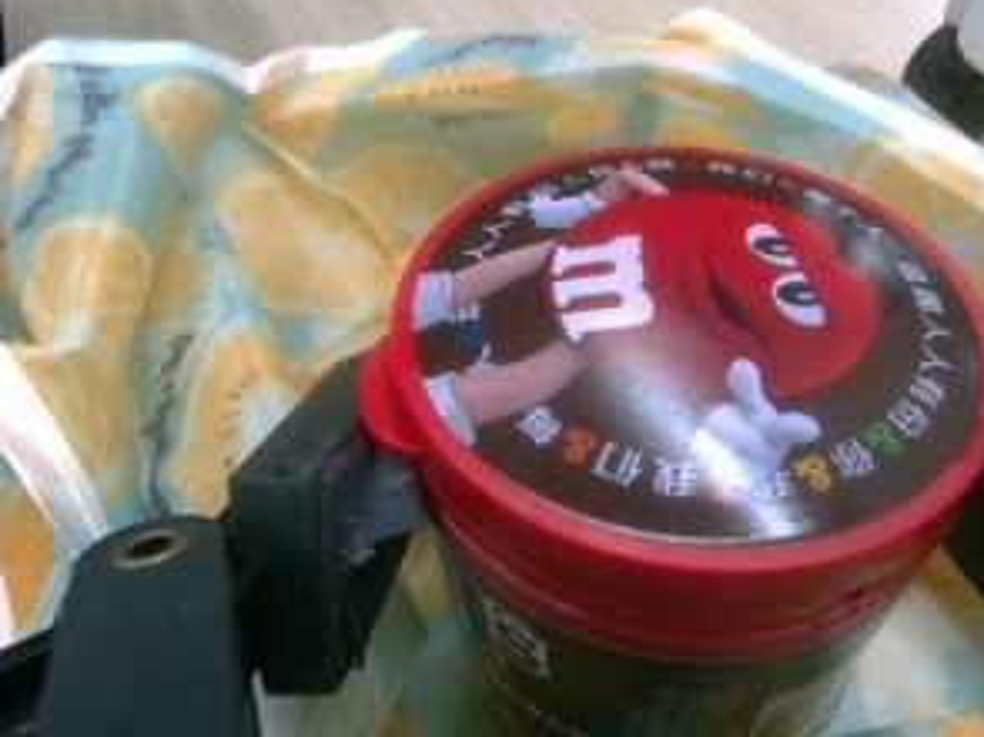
How broad is the red lid? Reply in plain English.
I'd put it at 60 mm.

Looking at this photo, what's the depth of the yellow-and-teal patterned cloth? Reply in plain English.
Somewhere near 134 mm.

Camera-to-red lid range? Reply in plain English.
Depth: 69 mm.

